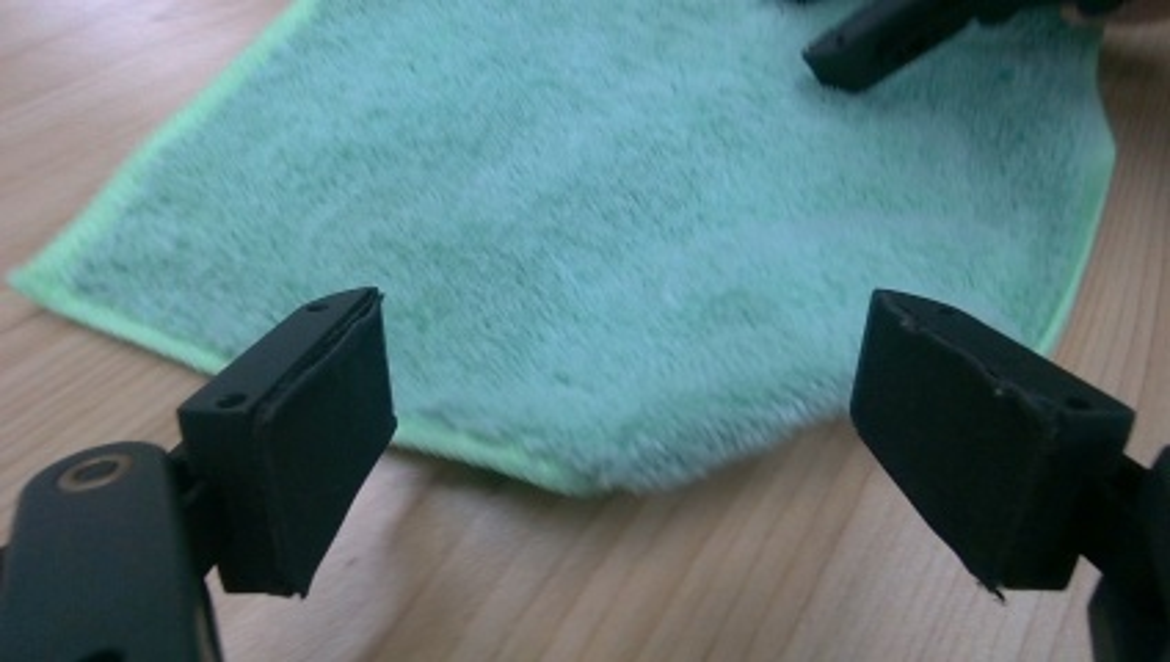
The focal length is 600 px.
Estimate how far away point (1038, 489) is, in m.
0.065
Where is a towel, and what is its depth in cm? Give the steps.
Pixel: (627, 213)
Edge pixels: (48, 246), (1088, 246)
Apparent size = 1088 - 48 = 1040 px
Physical size ≈ 27.7 cm
Distance = focal length × physical size / apparent size = 600 × 27.7 / 1040 = 16.0 cm
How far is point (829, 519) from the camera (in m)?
0.133
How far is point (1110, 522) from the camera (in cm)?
6.2
